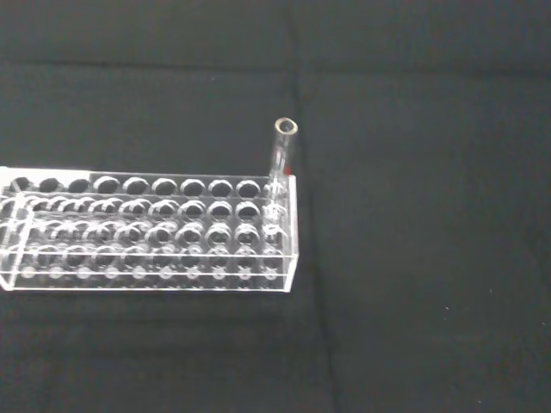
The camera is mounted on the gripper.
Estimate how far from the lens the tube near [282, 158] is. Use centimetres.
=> It's roughly 41.8 centimeters from the lens.
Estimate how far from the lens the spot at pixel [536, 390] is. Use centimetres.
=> It's roughly 45.7 centimeters from the lens.
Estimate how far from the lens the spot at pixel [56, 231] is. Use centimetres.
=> It's roughly 47.1 centimeters from the lens.
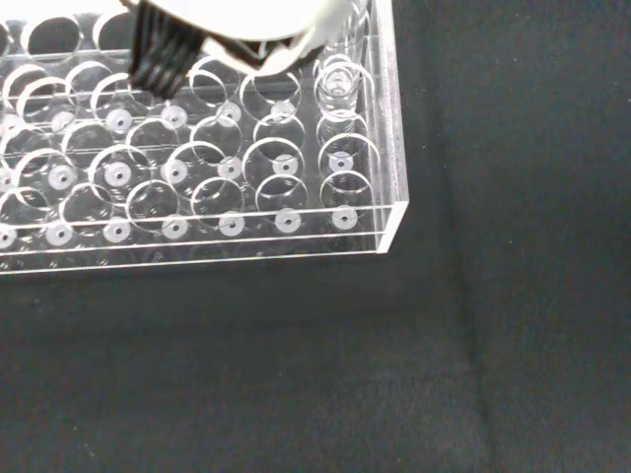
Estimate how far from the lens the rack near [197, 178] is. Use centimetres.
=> It's roughly 25.8 centimeters from the lens.
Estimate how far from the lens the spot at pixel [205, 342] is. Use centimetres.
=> It's roughly 24.9 centimeters from the lens.
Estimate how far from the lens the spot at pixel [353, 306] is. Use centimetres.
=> It's roughly 25.1 centimeters from the lens.
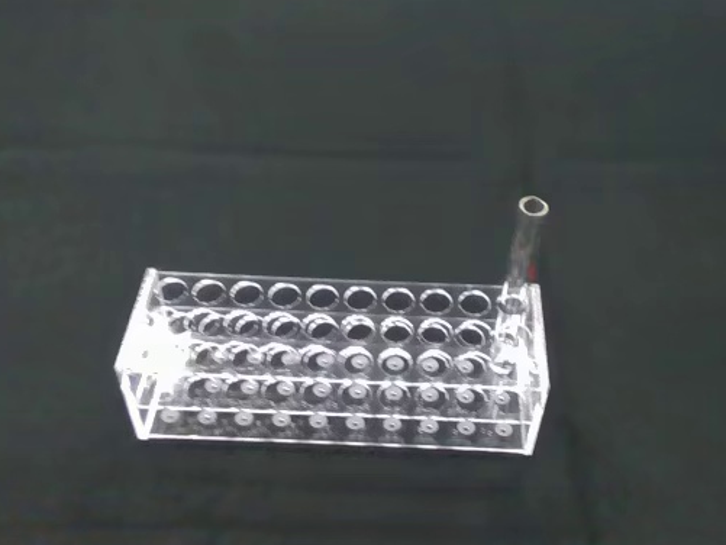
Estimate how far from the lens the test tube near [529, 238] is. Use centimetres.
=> It's roughly 50.7 centimeters from the lens.
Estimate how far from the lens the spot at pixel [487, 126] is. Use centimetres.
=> It's roughly 79.0 centimeters from the lens.
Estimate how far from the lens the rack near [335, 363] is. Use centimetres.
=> It's roughly 57.0 centimeters from the lens.
